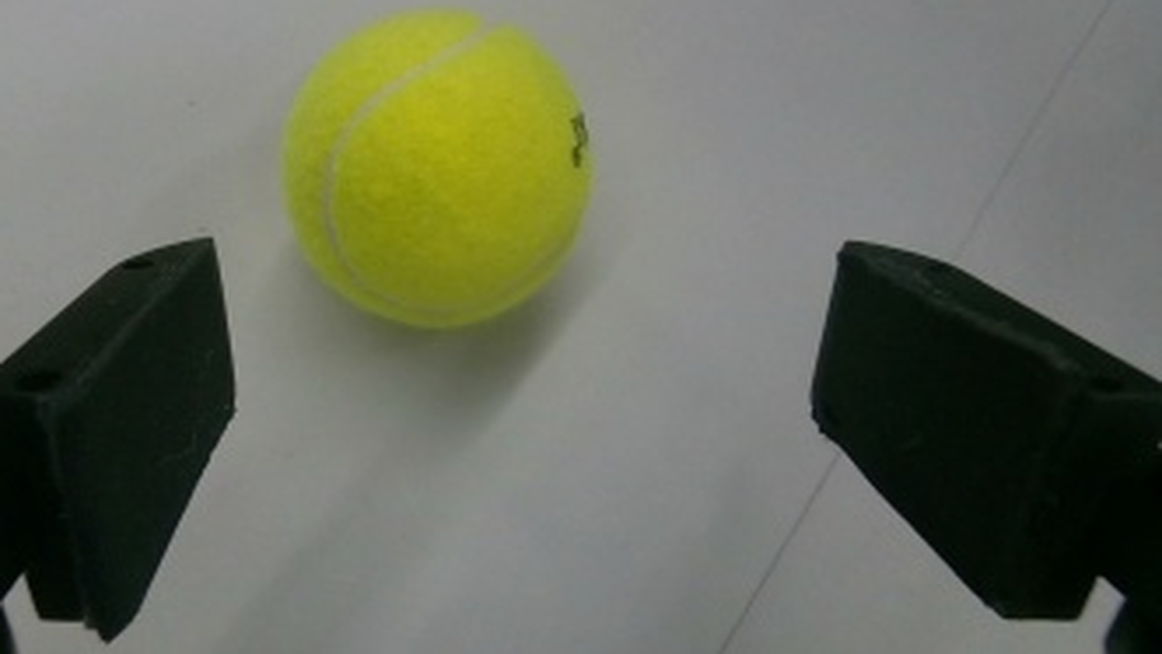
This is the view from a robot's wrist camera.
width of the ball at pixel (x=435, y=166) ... 0.059m
